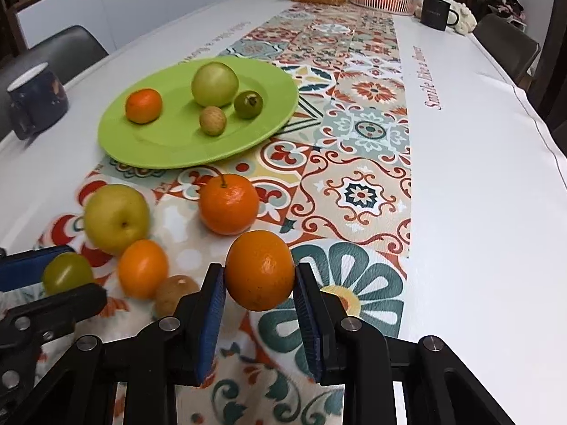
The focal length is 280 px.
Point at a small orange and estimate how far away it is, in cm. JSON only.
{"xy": [258, 265], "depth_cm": 10.7}
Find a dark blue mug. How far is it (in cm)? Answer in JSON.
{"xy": [38, 101], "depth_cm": 29.0}
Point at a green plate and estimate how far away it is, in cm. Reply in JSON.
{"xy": [170, 142], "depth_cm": 25.8}
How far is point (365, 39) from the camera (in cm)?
45.9
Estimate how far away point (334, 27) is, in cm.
51.3
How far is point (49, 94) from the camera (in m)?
0.30
